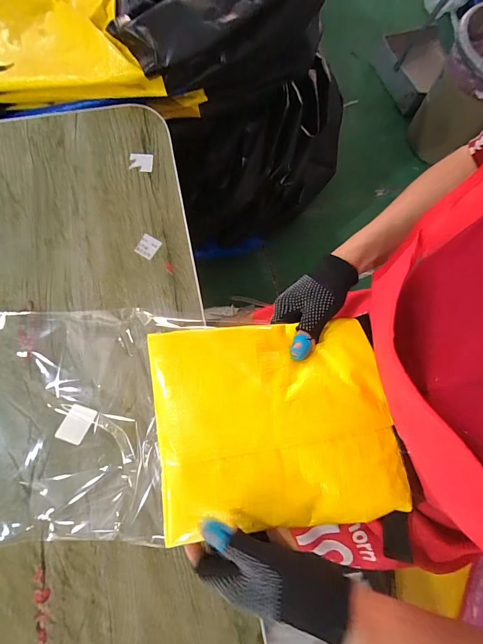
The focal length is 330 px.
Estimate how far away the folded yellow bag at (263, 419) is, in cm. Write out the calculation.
Endpoints: (157, 441), (390, 410)
Real span ≈ 22.9 cm
Apparent span = √((390 − 157)² + (441 − 410)²) = 235 px
Depth = focal length × real span / apparent span = 330 × 22.9 / 235 = 32.2 cm
